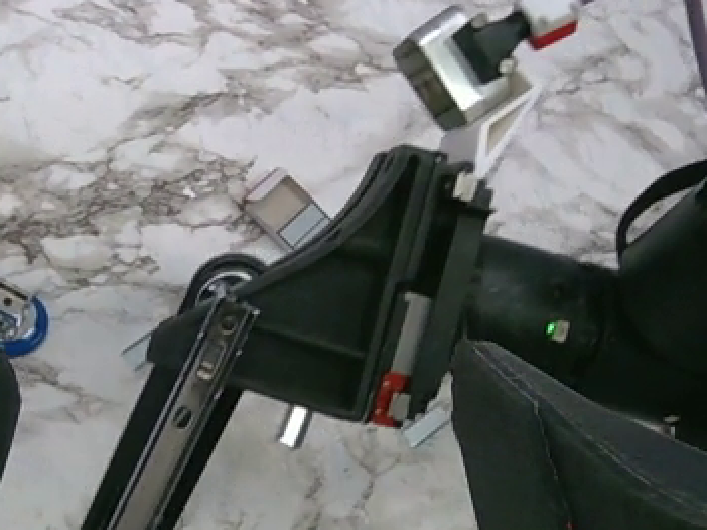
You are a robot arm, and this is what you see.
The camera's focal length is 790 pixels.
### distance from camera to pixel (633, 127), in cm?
72.9

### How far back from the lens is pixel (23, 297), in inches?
15.7

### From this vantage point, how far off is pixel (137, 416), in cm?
28.6

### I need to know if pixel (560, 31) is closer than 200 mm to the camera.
No

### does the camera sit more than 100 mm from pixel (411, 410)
Yes

